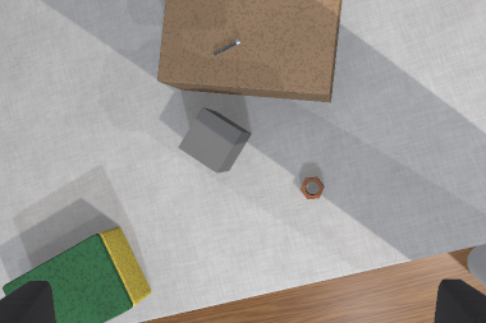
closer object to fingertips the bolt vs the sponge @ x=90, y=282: The bolt.
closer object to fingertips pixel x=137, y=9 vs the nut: The nut.
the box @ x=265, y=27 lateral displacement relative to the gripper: 14 millimetres right.
